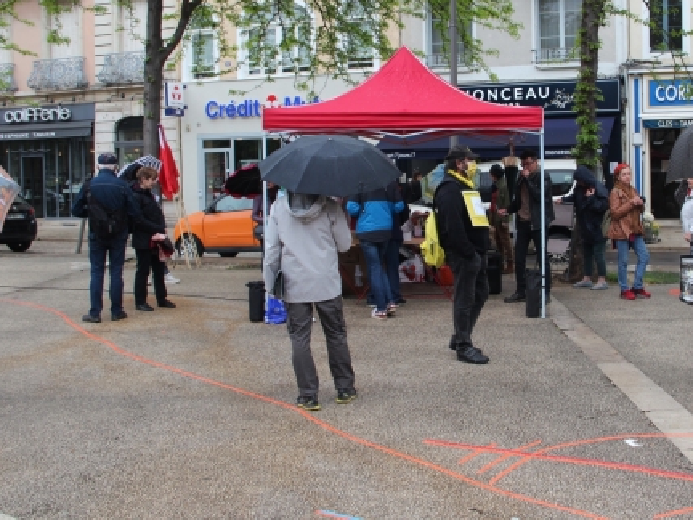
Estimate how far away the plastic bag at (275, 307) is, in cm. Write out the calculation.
Opposite edges: (271, 294), (271, 324)
Actual span ≈ 32.1 cm
Span in pixels = 324 - 294 = 30 px
Focal length ≈ 820 px
Distance from the camera = focal length * actual span / span in pixels = 820 * 32.1 / 30 = 877.4 cm
